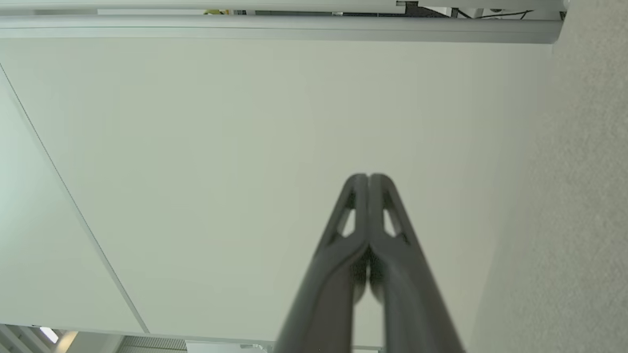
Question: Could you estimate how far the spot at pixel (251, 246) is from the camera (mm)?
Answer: 1032 mm

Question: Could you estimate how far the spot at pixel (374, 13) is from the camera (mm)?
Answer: 654 mm

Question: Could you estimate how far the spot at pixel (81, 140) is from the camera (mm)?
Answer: 940 mm

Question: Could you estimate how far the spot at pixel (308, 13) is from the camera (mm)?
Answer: 675 mm

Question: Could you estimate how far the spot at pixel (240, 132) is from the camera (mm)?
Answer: 834 mm

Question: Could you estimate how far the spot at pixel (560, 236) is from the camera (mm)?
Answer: 288 mm

